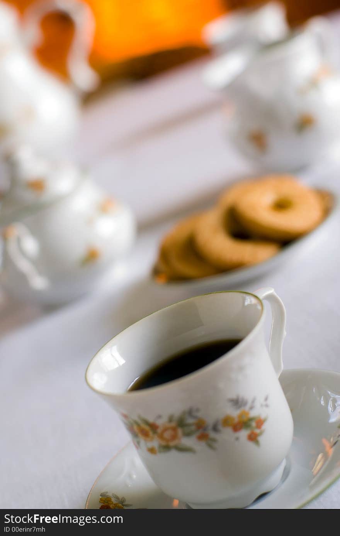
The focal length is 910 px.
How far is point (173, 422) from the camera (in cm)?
37.2
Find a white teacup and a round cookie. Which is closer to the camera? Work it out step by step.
White teacup: pixel (206, 403), depth ≈ 37.0 cm
Round cookie: pixel (279, 208), depth ≈ 59.1 cm
Compare the depths: 37.0 < 59.1
Closer: white teacup
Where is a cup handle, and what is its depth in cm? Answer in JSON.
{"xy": [276, 326], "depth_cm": 39.8}
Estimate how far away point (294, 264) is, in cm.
55.5
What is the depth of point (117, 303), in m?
0.61
